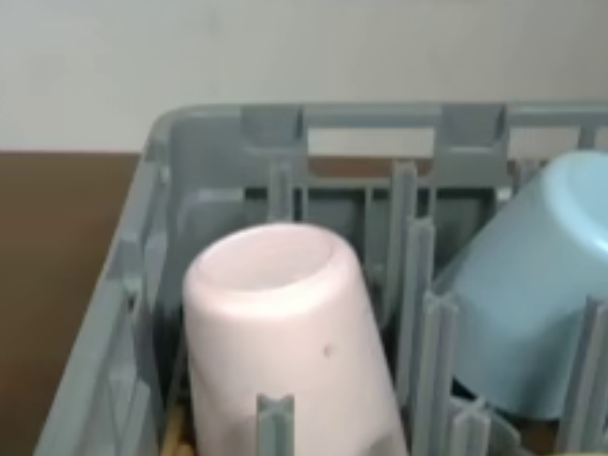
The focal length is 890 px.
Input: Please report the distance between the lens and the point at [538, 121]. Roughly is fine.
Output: 17 in
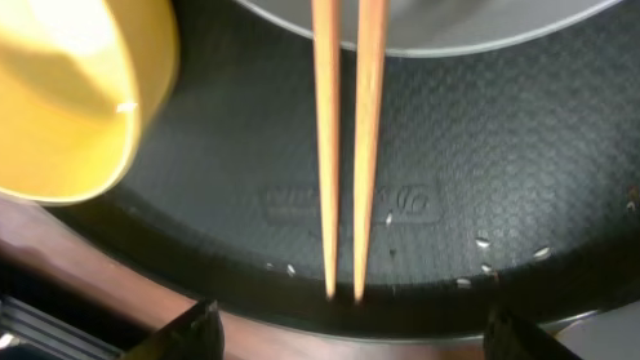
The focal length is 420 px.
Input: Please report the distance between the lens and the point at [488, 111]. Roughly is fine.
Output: 6 in
